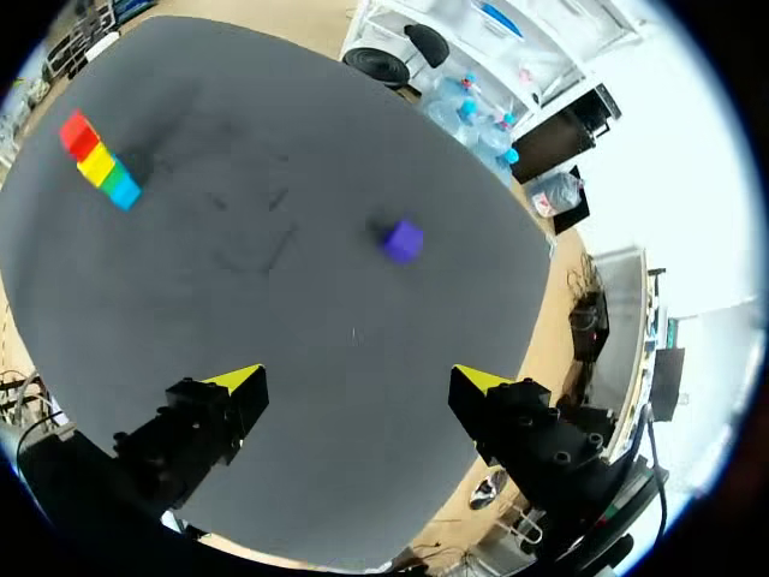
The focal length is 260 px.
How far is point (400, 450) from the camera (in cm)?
25.4
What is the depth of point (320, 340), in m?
0.244
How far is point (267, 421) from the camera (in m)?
0.215
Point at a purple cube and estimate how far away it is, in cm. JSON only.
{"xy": [401, 245], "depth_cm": 24.9}
